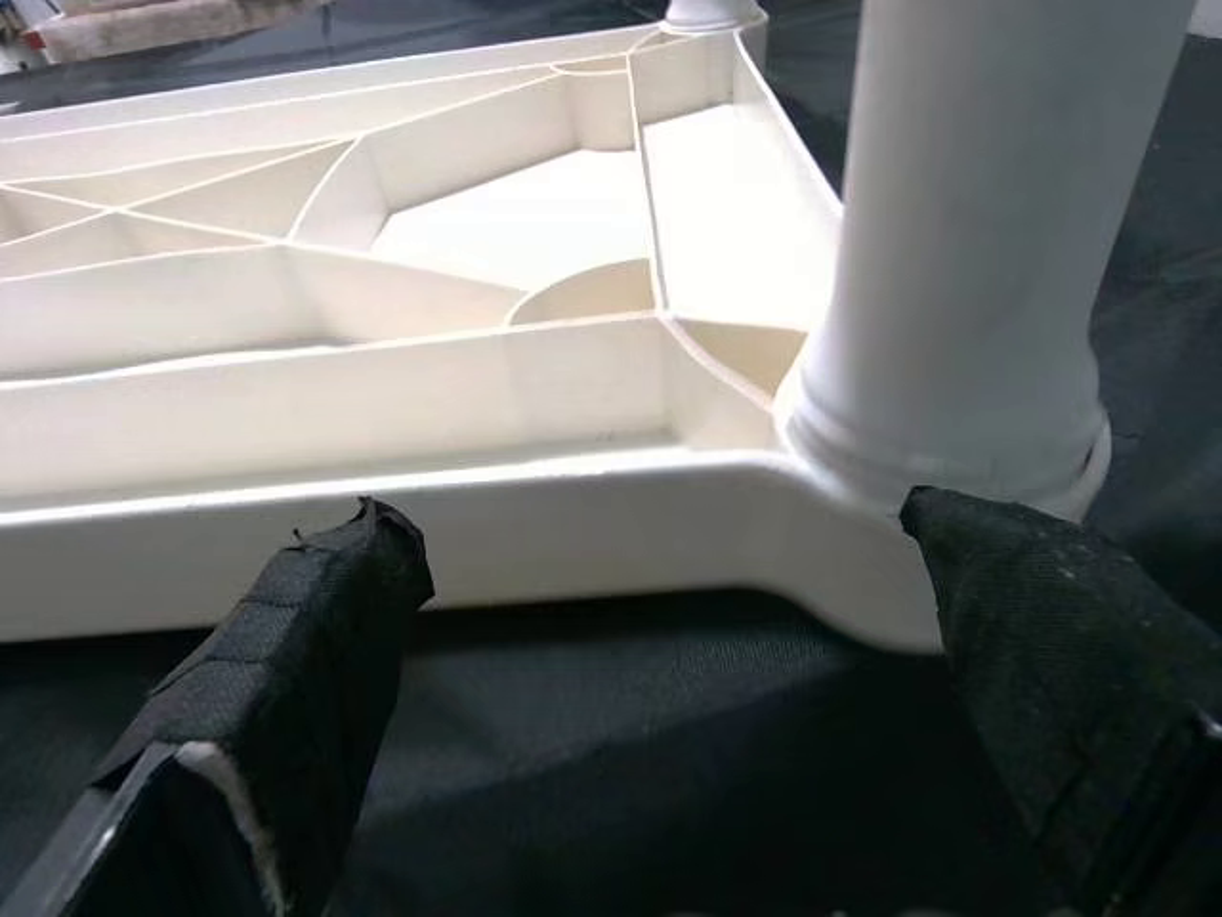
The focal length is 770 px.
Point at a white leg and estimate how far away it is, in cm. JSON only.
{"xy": [1003, 113], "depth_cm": 8.5}
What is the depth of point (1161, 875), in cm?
6.3
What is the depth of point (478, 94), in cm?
34.6
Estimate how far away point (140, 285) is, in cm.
22.4
